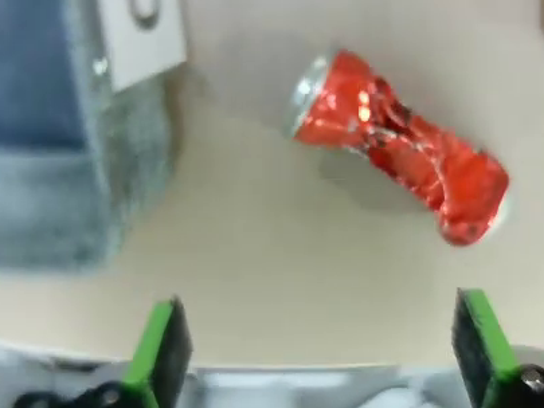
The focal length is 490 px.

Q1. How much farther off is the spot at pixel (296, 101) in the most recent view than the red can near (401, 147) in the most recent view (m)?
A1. 0.037m.

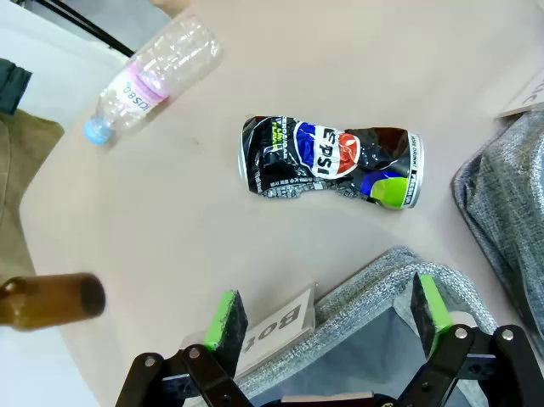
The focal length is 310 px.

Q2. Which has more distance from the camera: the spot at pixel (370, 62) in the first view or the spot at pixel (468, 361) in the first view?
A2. The spot at pixel (370, 62) in the first view.

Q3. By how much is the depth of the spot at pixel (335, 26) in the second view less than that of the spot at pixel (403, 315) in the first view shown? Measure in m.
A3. 0.066m.

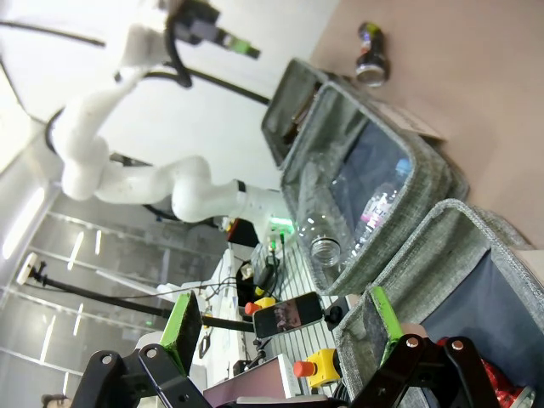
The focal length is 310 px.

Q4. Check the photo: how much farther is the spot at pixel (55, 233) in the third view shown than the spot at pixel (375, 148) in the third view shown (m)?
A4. 2.260m.

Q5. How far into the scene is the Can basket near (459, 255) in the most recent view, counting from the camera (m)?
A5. 0.291m.

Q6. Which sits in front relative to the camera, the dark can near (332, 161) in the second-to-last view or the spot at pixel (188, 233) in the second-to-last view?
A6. The dark can near (332, 161) in the second-to-last view.

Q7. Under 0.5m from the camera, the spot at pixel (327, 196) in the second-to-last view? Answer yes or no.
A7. Yes.

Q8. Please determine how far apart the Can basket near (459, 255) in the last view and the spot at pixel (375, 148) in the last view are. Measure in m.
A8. 0.257m.

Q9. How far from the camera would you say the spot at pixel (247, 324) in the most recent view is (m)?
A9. 0.721m.

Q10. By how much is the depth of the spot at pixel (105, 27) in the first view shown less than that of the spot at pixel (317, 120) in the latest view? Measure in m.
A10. 0.366m.

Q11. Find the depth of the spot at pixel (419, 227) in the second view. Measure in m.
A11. 0.224m.

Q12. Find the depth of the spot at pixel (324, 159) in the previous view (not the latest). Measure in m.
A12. 0.203m.

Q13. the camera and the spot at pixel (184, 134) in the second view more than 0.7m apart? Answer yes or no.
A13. No.

